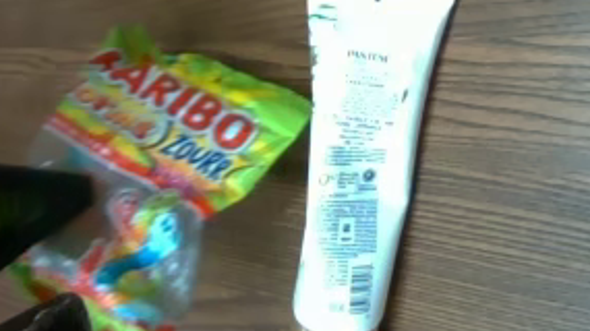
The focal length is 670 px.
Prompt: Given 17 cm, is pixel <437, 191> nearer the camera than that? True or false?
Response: False

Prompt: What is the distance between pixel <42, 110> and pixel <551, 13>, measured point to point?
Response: 43.1 cm

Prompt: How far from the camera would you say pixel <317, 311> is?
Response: 36.5 cm

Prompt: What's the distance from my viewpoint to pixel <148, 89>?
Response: 40.3 cm

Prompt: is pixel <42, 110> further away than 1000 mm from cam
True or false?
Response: False

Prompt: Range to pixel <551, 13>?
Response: 31.1 cm

